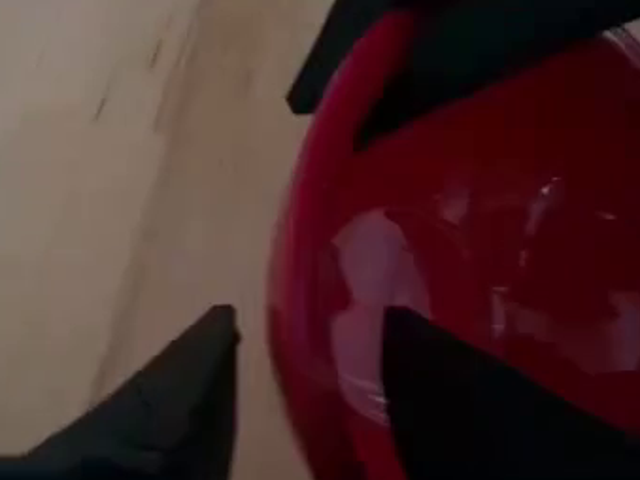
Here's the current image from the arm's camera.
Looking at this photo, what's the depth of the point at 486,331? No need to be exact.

Around 12 centimetres.

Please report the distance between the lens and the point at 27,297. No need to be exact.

Depth: 15 centimetres.

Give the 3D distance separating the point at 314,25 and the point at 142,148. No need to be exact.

Close to 7 centimetres.

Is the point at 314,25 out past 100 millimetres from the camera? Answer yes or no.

yes

